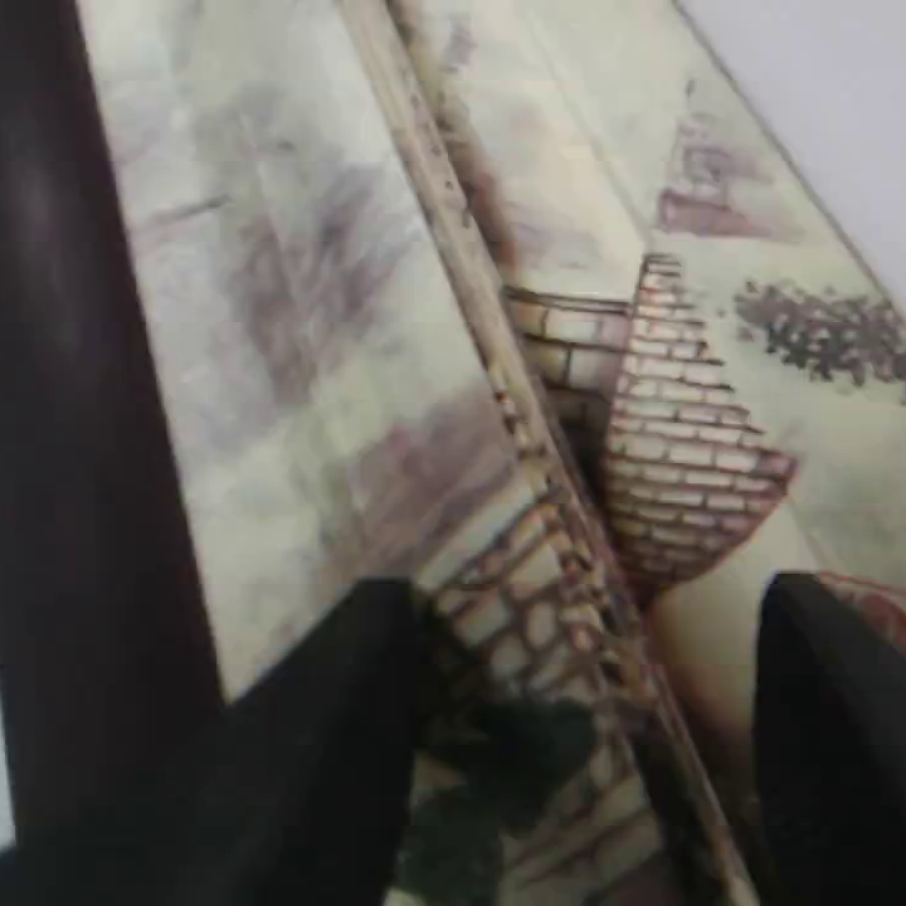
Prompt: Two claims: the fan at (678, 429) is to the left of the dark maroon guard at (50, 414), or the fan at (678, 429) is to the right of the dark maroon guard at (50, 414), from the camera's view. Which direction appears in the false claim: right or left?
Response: left

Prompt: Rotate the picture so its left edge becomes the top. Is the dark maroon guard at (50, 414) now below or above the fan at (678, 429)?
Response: above

